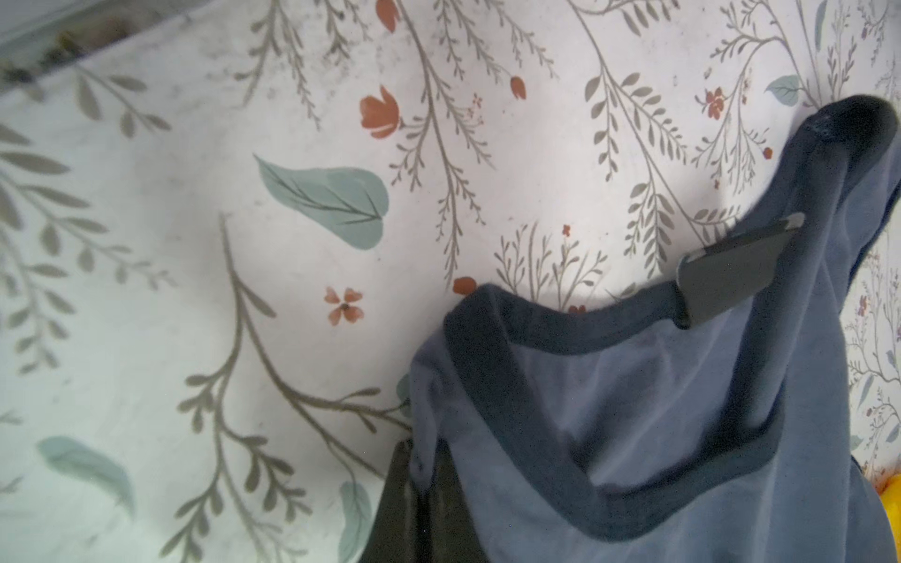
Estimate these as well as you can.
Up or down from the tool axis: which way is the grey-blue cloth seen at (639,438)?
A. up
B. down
B.
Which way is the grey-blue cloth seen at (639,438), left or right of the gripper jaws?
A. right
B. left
A.
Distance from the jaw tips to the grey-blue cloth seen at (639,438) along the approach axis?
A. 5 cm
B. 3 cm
B.
